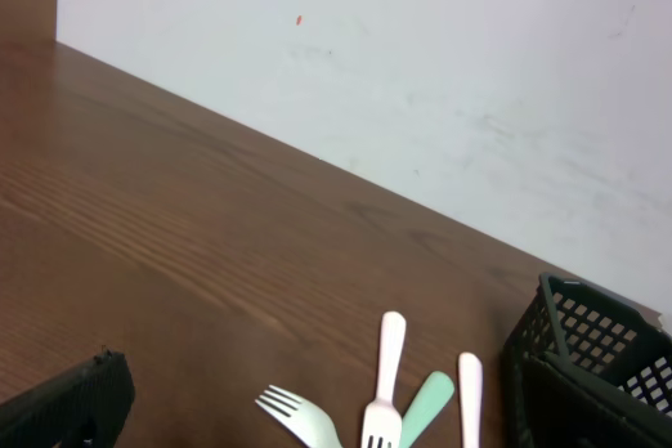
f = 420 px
tool tip to the black basket at pixel (581,325), distance please
Options: 0.594 m | 0.381 m
0.381 m

tool tip to the white fork at pixel (384,420), distance please
Options: 0.139 m | 0.235 m
0.235 m

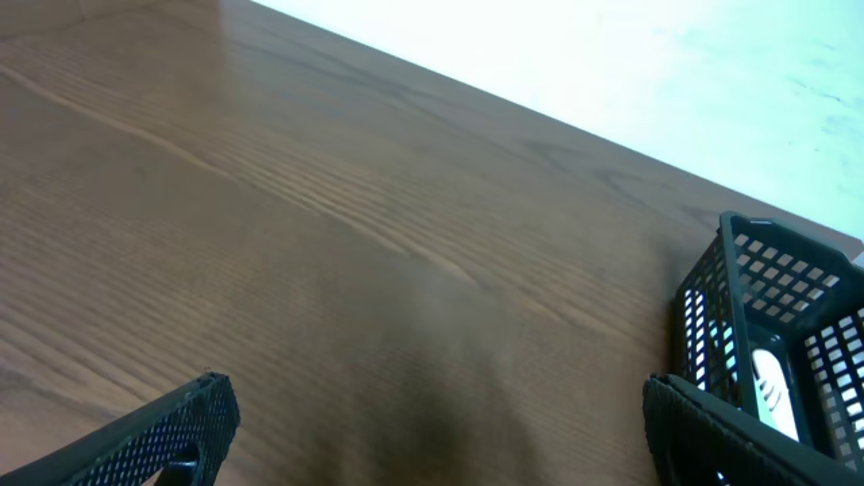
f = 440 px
tool tip to the dark basket at pixel (770,296), distance please
Options: 0.186 m | 0.391 m | 0.824 m
0.391 m

